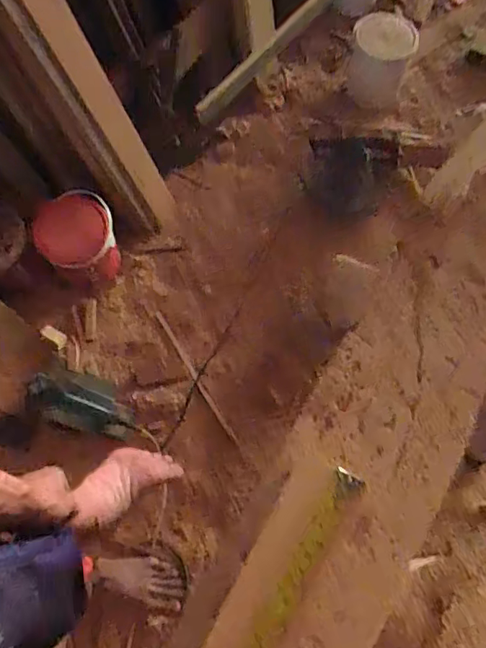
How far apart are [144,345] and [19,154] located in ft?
1.83

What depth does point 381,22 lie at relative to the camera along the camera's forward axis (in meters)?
1.47

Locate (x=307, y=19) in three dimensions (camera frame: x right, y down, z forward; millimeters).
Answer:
(207, -975, 1629)

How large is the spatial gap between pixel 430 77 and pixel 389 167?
1.492 feet

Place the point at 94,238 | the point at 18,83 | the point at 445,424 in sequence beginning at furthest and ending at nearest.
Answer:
the point at 94,238
the point at 18,83
the point at 445,424

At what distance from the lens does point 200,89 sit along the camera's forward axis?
1.53 m

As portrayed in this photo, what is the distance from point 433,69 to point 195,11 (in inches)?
35.95

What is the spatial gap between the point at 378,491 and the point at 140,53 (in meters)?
1.27

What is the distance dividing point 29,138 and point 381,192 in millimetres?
993

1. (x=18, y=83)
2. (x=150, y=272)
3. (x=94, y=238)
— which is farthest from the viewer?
(x=150, y=272)

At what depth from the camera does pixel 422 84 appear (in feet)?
5.58

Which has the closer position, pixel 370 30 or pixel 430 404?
pixel 430 404

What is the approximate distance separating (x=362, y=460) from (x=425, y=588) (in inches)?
27.38

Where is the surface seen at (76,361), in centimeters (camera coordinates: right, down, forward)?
(-42.3, 9.4, 129.3)

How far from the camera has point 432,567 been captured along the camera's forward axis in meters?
1.00

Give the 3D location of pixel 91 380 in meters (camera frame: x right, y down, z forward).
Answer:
(-0.357, 0.134, 1.206)

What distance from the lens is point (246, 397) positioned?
1.28 metres

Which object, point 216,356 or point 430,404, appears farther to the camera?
point 216,356

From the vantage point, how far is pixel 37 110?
113.7 cm

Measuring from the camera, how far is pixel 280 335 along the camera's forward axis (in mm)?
1288

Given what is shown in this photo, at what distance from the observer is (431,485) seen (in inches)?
17.27

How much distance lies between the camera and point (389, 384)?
477mm

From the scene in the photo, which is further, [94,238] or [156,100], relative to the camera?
[156,100]
